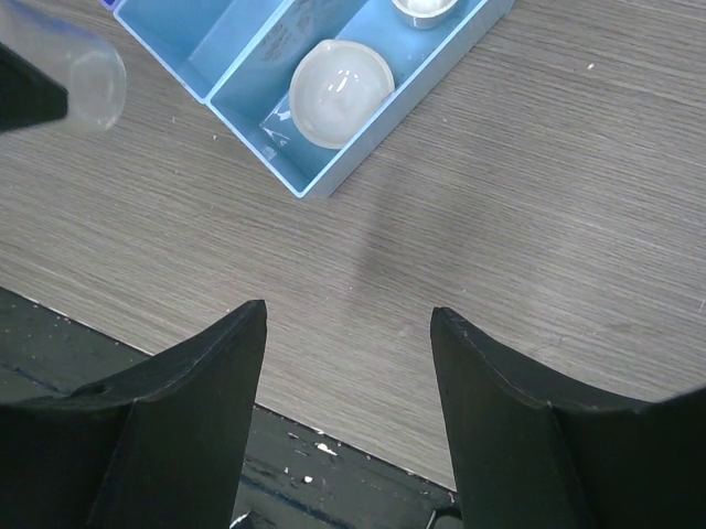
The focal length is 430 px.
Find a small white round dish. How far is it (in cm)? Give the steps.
Position in the image: (342, 82)
Opposite edges: (299, 130), (371, 50)
Size in the image = √((371 - 299)² + (130 - 50)²) = 108 px
True size ≈ 6.5 cm
Distance = focal length · true size / size in the image = 430 · 6.5 / 108 = 25.9 cm
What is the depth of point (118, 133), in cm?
31.9
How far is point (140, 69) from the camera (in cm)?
31.2
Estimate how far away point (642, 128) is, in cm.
25.8
